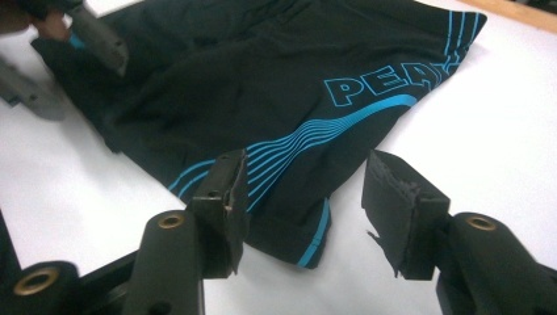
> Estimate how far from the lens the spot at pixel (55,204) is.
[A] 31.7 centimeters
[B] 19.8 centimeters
B
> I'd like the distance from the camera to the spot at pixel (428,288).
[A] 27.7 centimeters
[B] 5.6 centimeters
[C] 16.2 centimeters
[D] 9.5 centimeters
C
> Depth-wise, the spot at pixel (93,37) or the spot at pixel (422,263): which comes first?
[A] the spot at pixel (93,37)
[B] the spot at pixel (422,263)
B
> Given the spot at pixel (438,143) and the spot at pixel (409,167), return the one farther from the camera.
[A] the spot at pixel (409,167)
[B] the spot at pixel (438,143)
B
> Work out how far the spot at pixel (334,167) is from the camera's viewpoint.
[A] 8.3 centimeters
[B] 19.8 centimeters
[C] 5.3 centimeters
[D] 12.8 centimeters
B
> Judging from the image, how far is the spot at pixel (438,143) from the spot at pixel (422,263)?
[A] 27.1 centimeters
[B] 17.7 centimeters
B
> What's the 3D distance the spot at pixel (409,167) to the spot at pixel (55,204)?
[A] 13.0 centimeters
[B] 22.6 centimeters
B
